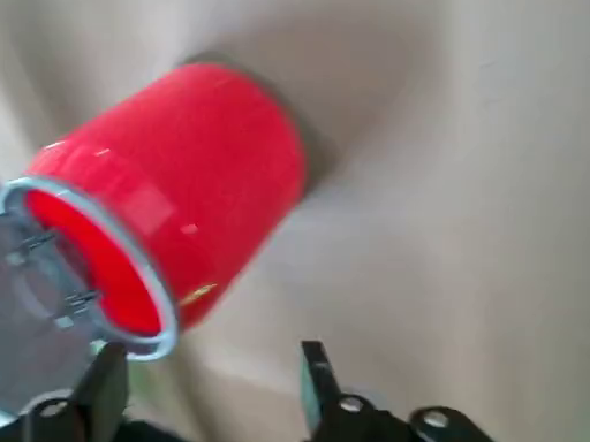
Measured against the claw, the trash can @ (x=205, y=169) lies left.
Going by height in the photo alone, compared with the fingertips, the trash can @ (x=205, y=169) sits higher.
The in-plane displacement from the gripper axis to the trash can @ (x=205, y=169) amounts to 0.6 in to the left and 2.3 in up.
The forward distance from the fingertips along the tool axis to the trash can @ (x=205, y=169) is 6.1 in.
